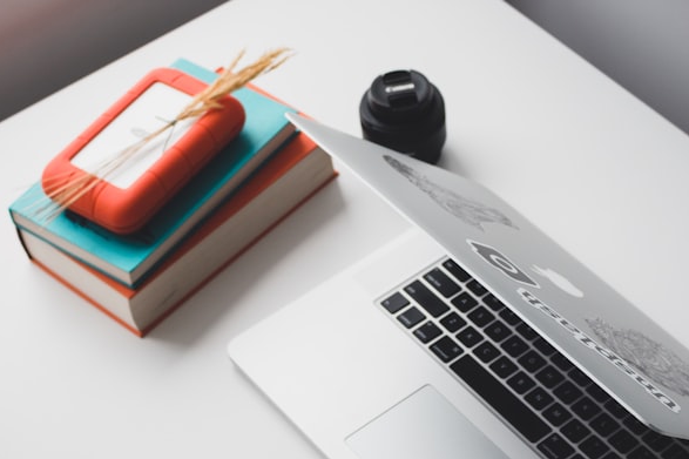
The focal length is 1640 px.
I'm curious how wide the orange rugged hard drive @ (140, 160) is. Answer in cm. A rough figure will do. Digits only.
8
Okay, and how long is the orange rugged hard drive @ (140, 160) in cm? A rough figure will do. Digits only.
14
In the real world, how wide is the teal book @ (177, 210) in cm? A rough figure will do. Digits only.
12
